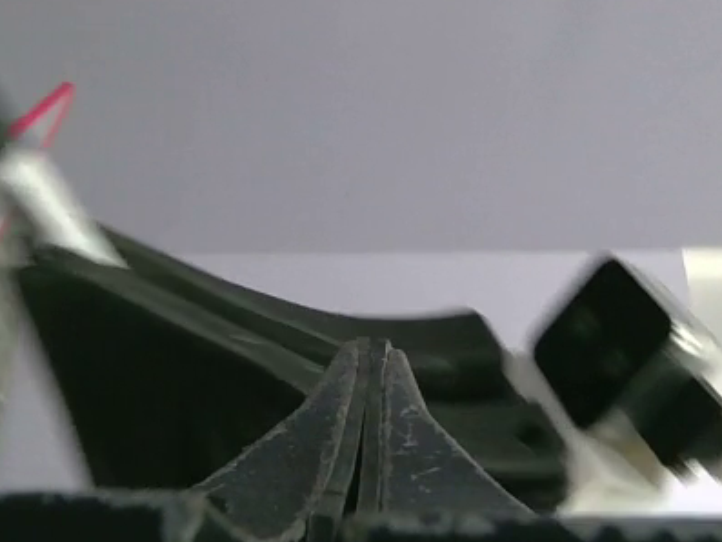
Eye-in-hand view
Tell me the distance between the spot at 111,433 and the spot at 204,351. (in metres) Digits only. 0.024
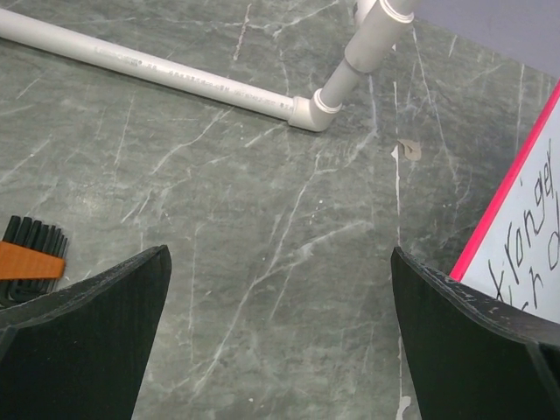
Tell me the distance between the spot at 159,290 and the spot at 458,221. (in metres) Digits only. 0.429
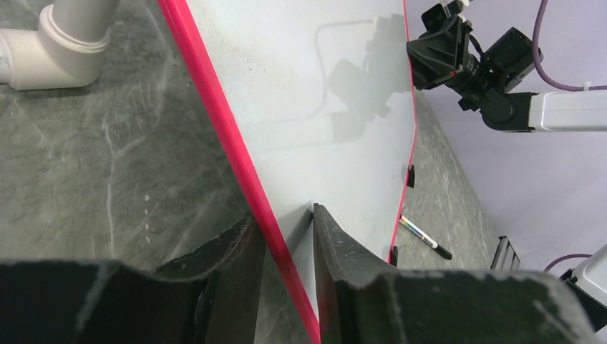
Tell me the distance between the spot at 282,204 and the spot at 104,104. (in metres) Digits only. 0.171
